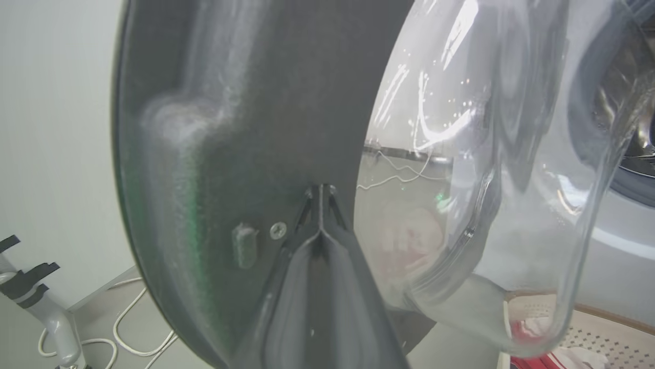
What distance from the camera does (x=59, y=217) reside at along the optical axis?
610 mm

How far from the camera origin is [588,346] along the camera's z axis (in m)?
0.403

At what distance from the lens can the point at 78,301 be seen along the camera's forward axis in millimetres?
688

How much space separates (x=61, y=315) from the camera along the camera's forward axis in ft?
1.929

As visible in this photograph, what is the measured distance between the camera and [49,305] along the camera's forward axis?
0.583m

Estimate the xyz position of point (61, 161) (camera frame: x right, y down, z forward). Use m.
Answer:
(-0.659, -0.040, 0.601)

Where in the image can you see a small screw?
(277, 231)

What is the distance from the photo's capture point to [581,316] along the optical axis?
39.2 centimetres

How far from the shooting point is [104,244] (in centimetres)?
72.6

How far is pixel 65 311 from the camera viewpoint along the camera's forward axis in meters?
0.606

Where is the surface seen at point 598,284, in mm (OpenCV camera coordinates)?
(490, 191, 419)

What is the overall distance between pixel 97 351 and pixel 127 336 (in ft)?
0.254
